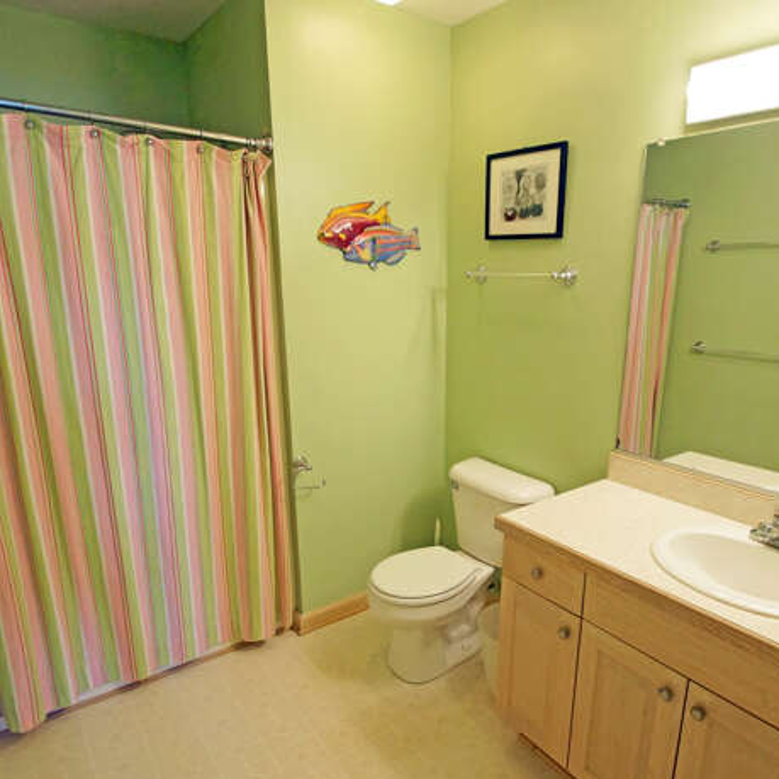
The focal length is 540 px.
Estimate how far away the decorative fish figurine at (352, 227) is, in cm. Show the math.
Edge pixels: (321, 244), (386, 202)
Actual span: about 29.3 cm
Span in the image = sqrt((386 - 321)^2 + (244 - 202)^2) = 77 px
Distance = focal length * actual span / span in the image = 540 * 29.3 / 77 = 205.5 cm
